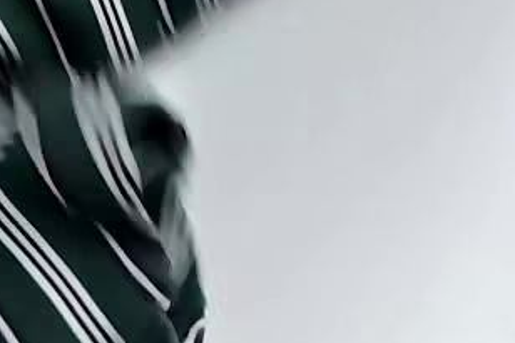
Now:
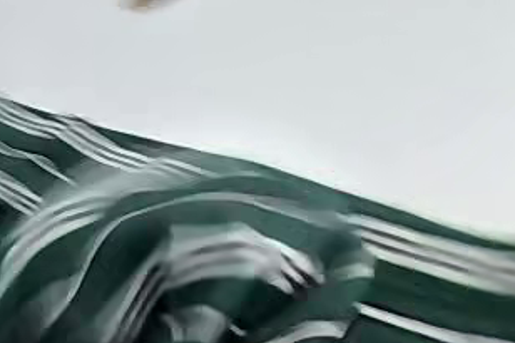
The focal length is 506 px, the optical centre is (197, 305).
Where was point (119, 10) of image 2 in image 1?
out of view
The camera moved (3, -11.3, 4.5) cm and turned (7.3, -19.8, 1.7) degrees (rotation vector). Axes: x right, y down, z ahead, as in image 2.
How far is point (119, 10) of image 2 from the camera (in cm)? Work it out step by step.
In image 1: out of view, so can't triangulate
Depth ~ 31.0 cm
